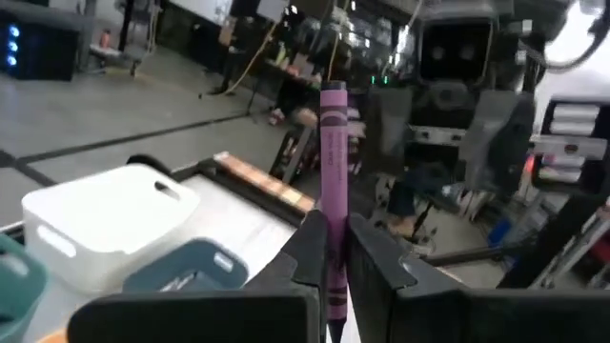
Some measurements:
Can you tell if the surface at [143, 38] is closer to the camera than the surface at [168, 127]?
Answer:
no
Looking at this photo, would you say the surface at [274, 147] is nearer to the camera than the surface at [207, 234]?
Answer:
no
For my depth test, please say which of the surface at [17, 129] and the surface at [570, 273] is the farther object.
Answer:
the surface at [570, 273]
